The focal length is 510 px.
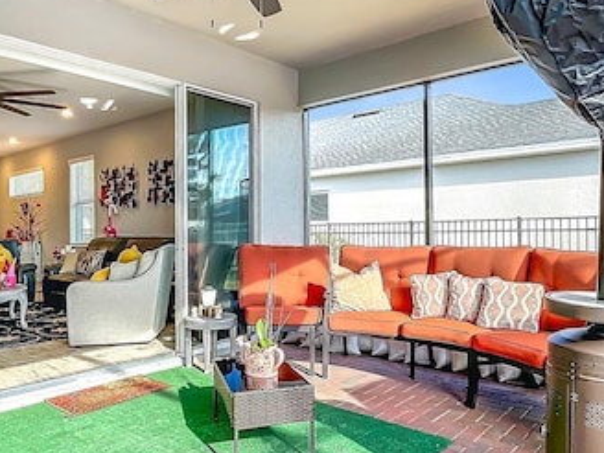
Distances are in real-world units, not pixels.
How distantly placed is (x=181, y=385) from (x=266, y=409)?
158 cm

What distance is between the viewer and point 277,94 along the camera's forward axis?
576cm

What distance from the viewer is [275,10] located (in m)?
3.62

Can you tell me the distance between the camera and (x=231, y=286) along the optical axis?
5.18 meters

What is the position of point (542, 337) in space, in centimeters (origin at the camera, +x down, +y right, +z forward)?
(73, 156, 333)

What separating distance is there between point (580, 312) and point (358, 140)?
749 cm

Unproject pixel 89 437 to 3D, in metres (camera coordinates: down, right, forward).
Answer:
(1.21, -1.23, 2.87)

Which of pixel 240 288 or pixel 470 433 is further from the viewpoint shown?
pixel 240 288

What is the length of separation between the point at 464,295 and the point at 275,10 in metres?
2.55

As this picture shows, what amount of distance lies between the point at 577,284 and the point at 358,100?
3.05 m

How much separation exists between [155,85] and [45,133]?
5123 millimetres

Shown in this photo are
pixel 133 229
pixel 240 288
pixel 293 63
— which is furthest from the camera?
pixel 133 229

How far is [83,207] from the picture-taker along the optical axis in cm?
893

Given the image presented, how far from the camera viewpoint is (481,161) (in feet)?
24.7

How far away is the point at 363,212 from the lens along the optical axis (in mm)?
9074

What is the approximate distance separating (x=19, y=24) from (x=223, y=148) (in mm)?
2103

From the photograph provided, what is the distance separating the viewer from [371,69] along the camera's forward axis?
541 cm

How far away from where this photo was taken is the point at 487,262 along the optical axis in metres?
4.20

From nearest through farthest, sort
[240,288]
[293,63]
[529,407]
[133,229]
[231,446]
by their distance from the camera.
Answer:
[231,446] < [529,407] < [240,288] < [293,63] < [133,229]

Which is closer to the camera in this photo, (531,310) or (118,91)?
(531,310)

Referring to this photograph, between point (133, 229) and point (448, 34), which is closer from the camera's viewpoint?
point (448, 34)

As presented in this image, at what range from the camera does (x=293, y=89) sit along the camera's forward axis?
235 inches

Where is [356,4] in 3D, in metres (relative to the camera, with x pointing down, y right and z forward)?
(-1.84, 0.45, 4.29)
